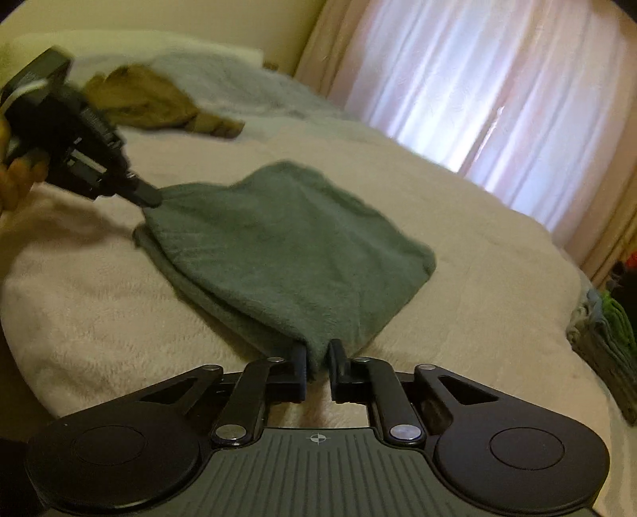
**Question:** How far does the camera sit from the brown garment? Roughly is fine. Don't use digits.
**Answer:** Four hundred ninety millimetres

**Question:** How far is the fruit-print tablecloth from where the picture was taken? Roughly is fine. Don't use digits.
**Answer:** Not found

